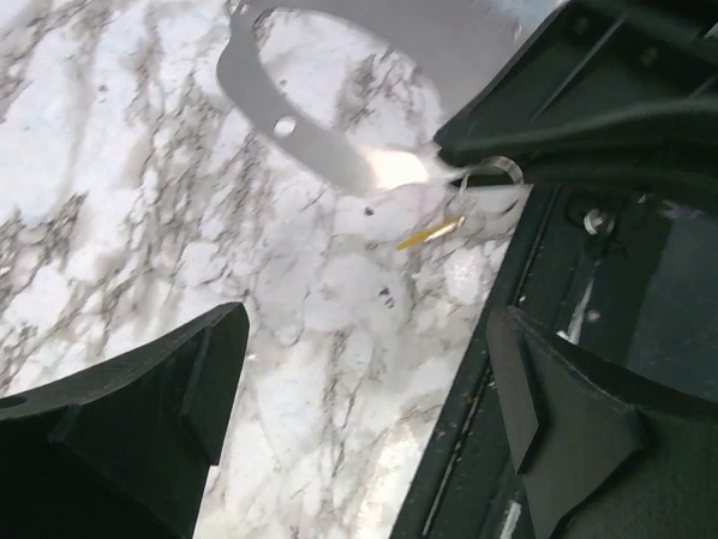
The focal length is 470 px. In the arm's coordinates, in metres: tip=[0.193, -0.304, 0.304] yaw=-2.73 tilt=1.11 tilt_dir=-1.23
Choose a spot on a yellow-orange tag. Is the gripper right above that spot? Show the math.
Yellow-orange tag: at (452, 223)
Where the gripper would land: (336, 348)
Offset right in the image ~ 0.111 m
Offset up in the image ~ 0.121 m
Image right, in the arm's axes = (cos(yaw), sin(yaw)) = (cos(-2.73), sin(-2.73)) = (-0.916, -0.400)
Image up, in the arm's axes = (-sin(yaw), cos(yaw)) = (0.400, -0.916)
Move = offset right * image right + offset up * image up = 0.111 * (-0.916, -0.400) + 0.121 * (0.400, -0.916) = (-0.053, -0.155) m
Target = tip + move = (0.193, -0.304) + (-0.053, -0.155) = (0.140, -0.459) m
Distance to move = sqrt((-0.053)**2 + (-0.155)**2) = 0.164 m
Lined up (within 0.02 m)? 0.164 >= 0.02, so no
